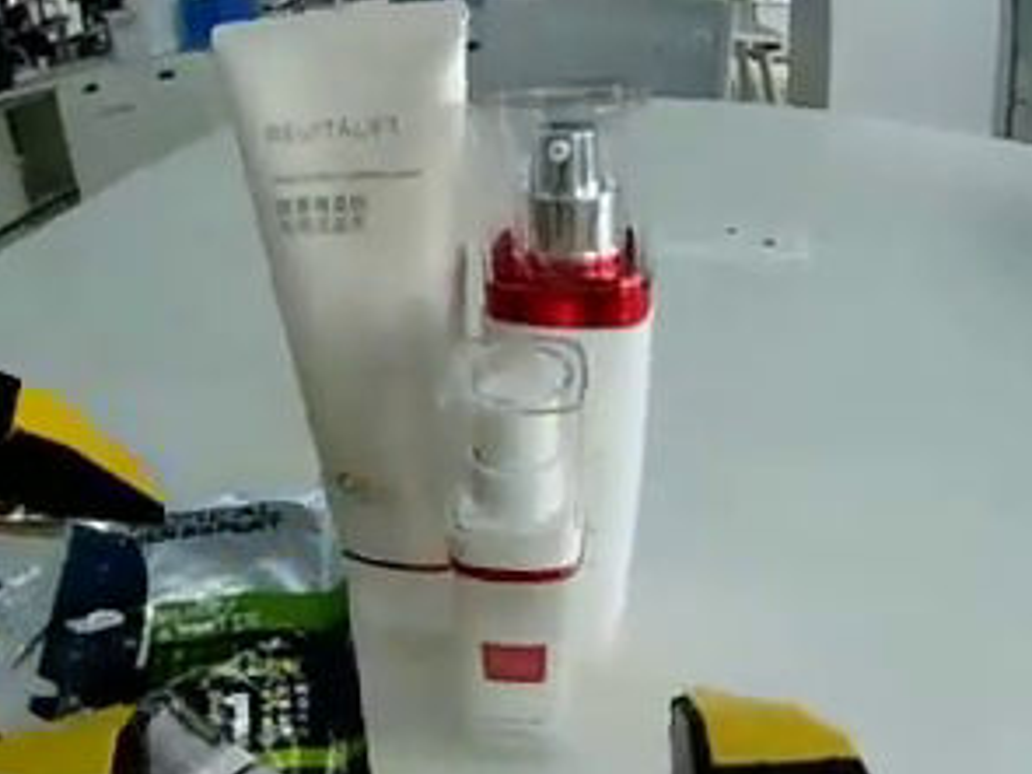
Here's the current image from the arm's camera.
For the small bottle at [512, 520], the width is 2.7 cm.
Between the tall white tube at [341, 92] and the small bottle at [512, 520], the distance is 9.9 cm.
